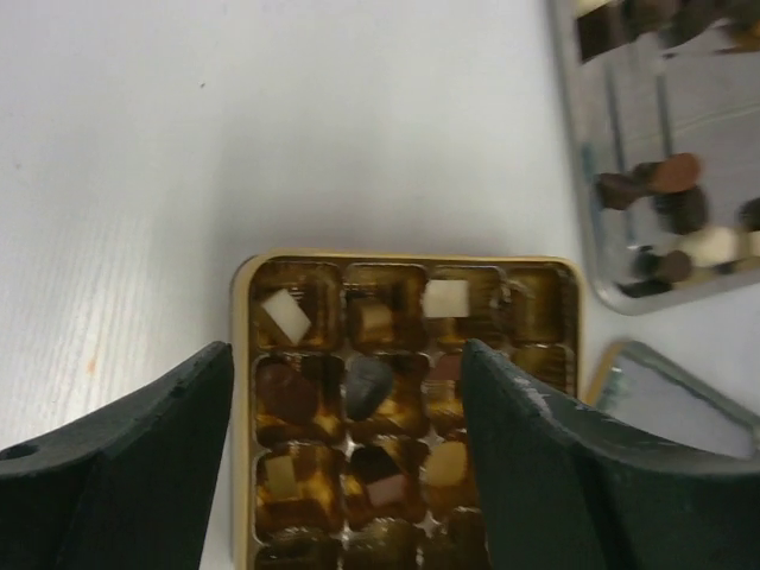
1. Once the photo is flipped top to bottom, which side of the frame holds the silver tray at pixel <748, 109>, right or left?
right
2. To separate the cream-white cube at pixel <447, 293> from the gripper, is it good advice to move the cream-white cube at pixel <447, 293> toward the camera image's left?
no
